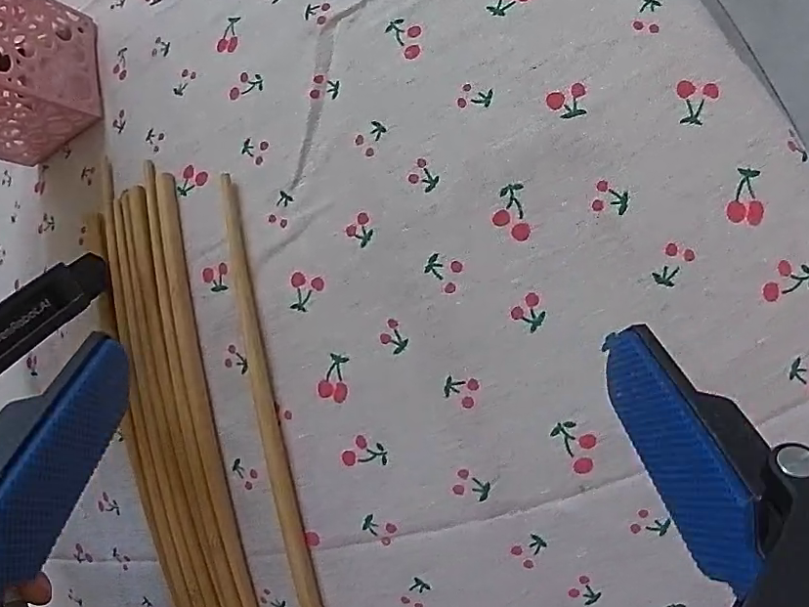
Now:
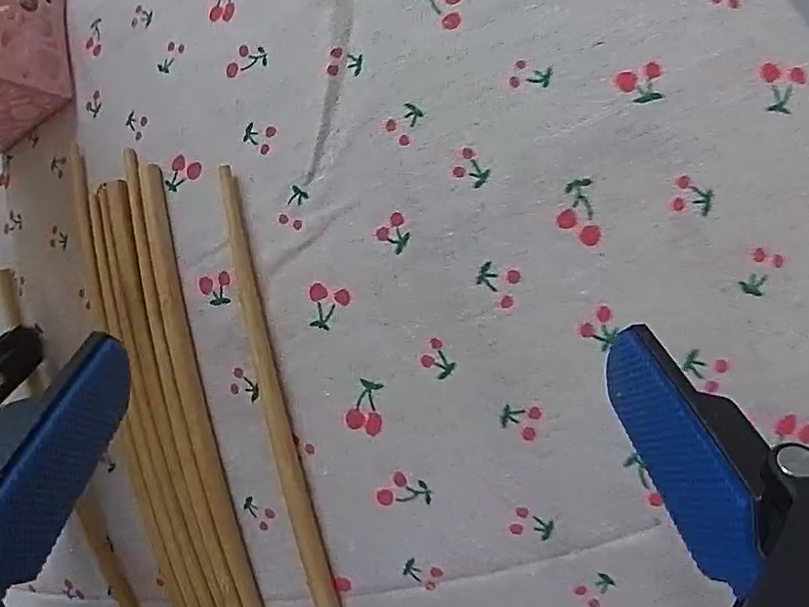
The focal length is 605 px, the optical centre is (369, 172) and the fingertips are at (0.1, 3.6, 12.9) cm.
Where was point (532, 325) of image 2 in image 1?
[471, 308]
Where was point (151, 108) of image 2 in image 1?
[167, 126]
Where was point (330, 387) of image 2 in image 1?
[306, 361]
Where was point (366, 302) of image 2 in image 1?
[337, 288]
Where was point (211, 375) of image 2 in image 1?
[209, 352]
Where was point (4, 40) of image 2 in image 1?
[42, 65]
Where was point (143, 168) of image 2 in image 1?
[158, 176]
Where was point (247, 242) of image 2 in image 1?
[242, 238]
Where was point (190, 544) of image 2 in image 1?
[185, 503]
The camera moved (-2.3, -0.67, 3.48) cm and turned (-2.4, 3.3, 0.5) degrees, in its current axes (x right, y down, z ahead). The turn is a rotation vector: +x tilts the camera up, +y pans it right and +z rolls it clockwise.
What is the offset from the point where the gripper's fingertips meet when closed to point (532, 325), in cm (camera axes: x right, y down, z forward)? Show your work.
In image 1: (471, 308)
Lens distortion: small
Without the rotation = (471, 308) rotated by (2.4, -3.3, -0.5) degrees = (436, 280)
Shift in x = 436 - 532 = -96 px
Pixels from centre = 436 - 369 = 67 px
Depth = (focal length * move right - pixels from centre * move ahead) / shift = (605 * (-2.3) - 67 * 3.48) / (-96) = (-1391.5 - 233.16) / (-96) = -1624.66 / (-96) = 16.9 cm
Right of the camera ~ 4.8 cm
Down from the camera ~ 4.5 cm
Offset = (right, down, depth) - fingertips = (4.8, 4.5, 16.9) - (0.1, 3.6, 12.9) = (4.7, 0.9, 4.0) cm
Between the fingers? no
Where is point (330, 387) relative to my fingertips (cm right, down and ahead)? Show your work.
In image 1: (306, 361)
Lens distortion: small
Without the rotation = (306, 361) rotated by (2.4, -3.3, -0.5) degrees = (273, 336)
Shift in x = 273 - 330 = -57 px
Pixels from centre = 273 - 369 = -96 px
Depth = (focal length * move right - pixels from centre * move ahead) / shift = (605 * (-2.3) - (-96) * 3.48) / (-57) = (-1391.5 - (-334.08)) / (-57) = -1057.42 / (-57) = 18.6 cm
Right of the camera ~ -1.3 cm
Down from the camera ~ 6.9 cm
Offset = (right, down, depth) - fingertips = (-1.3, 6.9, 18.6) - (0.1, 3.6, 12.9) = (-1.4, 3.3, 5.7) cm
Between the fingers? no
